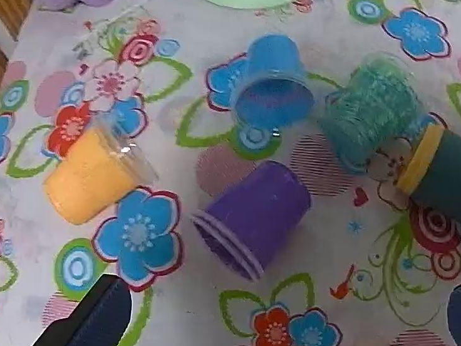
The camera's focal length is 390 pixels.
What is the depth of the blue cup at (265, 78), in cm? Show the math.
Actual span ≈ 8.6 cm
Edges: (253, 42), (281, 127)
Span in the image = √((281 - 253)² + (127 - 42)²) = 89 px
Depth = focal length · actual span / span in the image = 390 · 8.6 / 89 = 37.7 cm
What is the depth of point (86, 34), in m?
0.430
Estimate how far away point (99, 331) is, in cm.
9.0
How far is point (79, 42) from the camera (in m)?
0.424
